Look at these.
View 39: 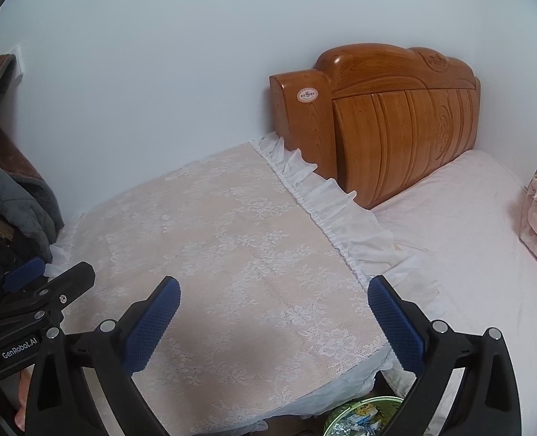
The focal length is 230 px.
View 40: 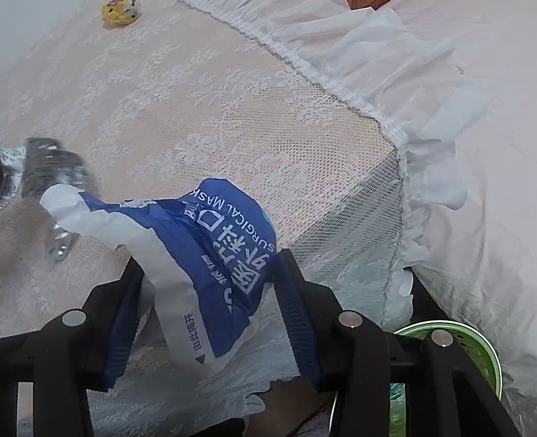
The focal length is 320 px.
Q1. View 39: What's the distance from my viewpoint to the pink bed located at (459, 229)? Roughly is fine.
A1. About 0.68 meters.

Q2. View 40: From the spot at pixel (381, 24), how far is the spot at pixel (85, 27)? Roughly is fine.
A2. About 0.45 meters.

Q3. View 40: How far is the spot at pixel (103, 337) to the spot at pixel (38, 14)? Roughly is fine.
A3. About 0.63 meters.

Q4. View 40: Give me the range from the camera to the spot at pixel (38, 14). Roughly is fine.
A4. About 0.38 meters.

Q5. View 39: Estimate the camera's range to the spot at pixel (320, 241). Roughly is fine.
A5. About 0.37 meters.

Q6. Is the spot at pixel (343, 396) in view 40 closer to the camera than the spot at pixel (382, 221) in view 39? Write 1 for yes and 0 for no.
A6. 1

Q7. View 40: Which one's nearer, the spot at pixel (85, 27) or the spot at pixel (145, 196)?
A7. The spot at pixel (145, 196).

